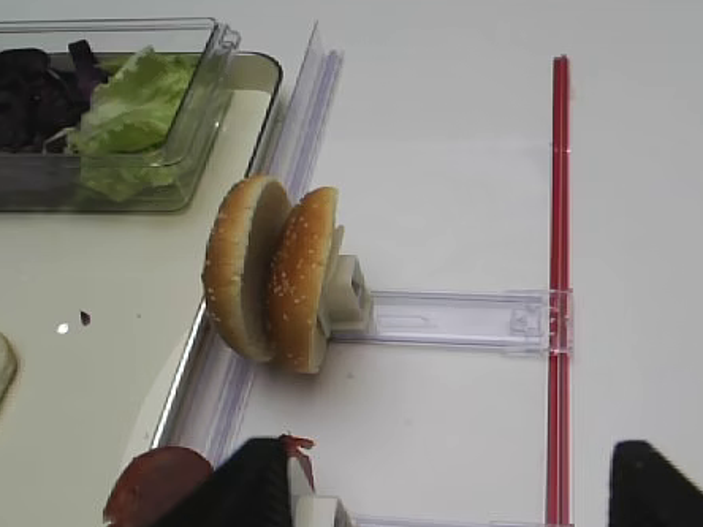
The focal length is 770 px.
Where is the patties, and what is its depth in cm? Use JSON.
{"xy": [154, 492], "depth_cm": 30.9}
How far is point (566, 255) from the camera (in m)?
0.439
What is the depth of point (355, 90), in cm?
54.0
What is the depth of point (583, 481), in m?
0.101
